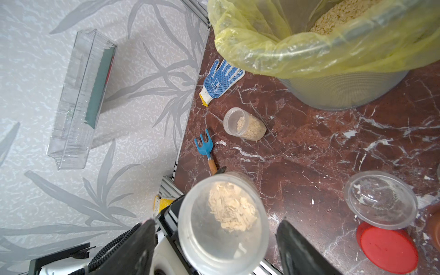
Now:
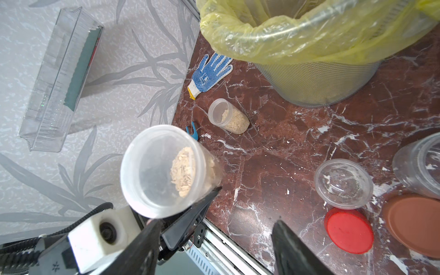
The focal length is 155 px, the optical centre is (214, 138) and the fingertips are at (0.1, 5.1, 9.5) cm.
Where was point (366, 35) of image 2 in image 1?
[410, 39]
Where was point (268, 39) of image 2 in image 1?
[294, 57]
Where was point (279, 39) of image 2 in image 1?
[307, 57]
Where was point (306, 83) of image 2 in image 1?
[331, 90]
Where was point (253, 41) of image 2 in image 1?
[276, 59]
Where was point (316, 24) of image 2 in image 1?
[352, 40]
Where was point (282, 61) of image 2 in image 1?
[307, 75]
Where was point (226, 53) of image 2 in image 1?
[244, 68]
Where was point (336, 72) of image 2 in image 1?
[368, 77]
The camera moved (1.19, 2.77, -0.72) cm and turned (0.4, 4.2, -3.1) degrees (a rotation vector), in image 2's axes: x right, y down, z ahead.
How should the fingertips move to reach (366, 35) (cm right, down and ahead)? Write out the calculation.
Same point in image 1: (410, 39)
Lens distortion: small
Without the rotation = (410, 39) rotated by (-0.4, -4.2, 3.1) degrees = (387, 58)
Shift in y = 58 - 35 = 23 px
Pixels from centre = 58 - 138 = -80 px
Depth = (focal length * move down - pixels from centre * move ahead) / shift = (155 * 2.77 - (-80) * (-0.72)) / 23 = (429.35 - 57.6) / 23 = 371.75 / 23 = 16.2 cm
Right of the camera ≈ 16.0 cm
Down from the camera ≈ -10.1 cm
Offset = (right, down, depth) - fingertips = (16.0, -10.1, 16.2) - (0.1, 5.1, 9.5) = (15.9, -15.2, 6.7) cm
Between the fingers? no
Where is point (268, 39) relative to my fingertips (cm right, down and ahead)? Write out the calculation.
Same point in image 1: (294, 57)
Lens distortion: small
Without the rotation = (294, 57) rotated by (-0.4, -4.2, 3.1) degrees = (284, 65)
Shift in y = 65 - 39 = 26 px
Pixels from centre = 65 - 138 = -73 px
Depth = (focal length * move down - pixels from centre * move ahead) / shift = (155 * 2.77 - (-73) * (-0.72)) / 26 = (429.35 - 52.56) / 26 = 376.79 / 26 = 14.5 cm
Right of the camera ≈ 5.0 cm
Down from the camera ≈ -8.6 cm
Offset = (right, down, depth) - fingertips = (5.0, -8.6, 14.5) - (0.1, 5.1, 9.5) = (4.9, -13.7, 5.0) cm
Between the fingers? no
